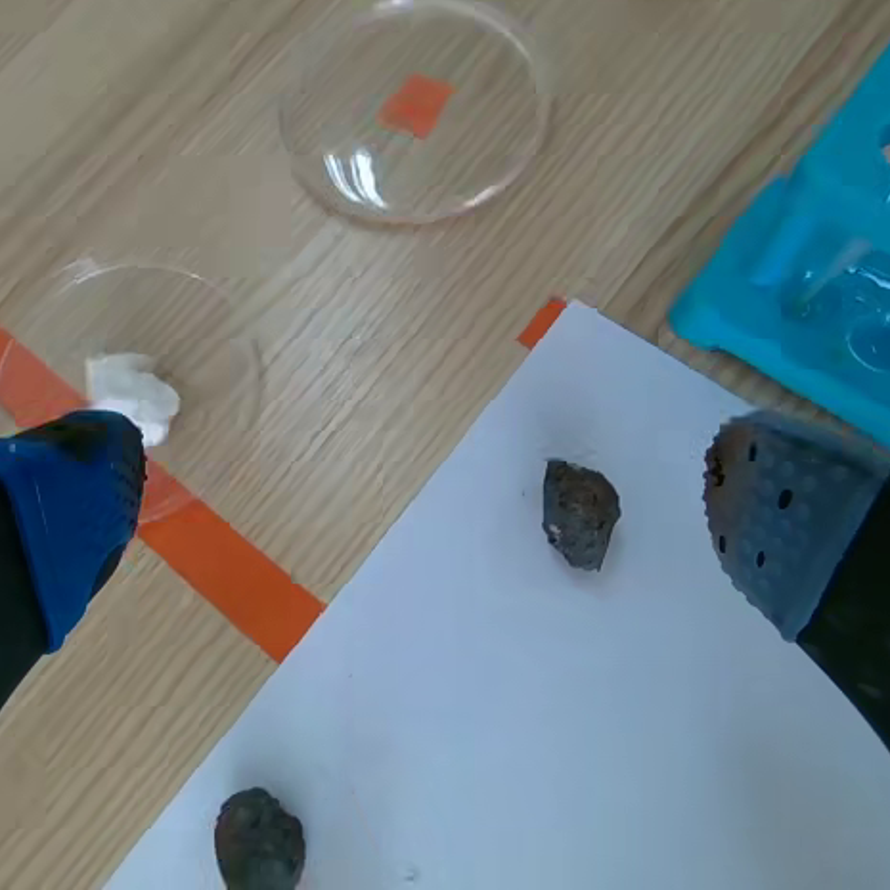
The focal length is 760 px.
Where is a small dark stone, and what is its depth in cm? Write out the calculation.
Position in the image: (577, 513)
Endpoints: (562, 558), (589, 470)
Apparent size = sqrt((589 - 562)^2 + (558 - 470)^2) = 92 px
Physical size: about 2.4 cm
Depth = focal length * physical size / apparent size = 760 * 2.4 / 92 = 19.8 cm
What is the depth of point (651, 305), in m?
0.22
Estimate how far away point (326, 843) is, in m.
0.19
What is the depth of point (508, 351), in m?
0.23
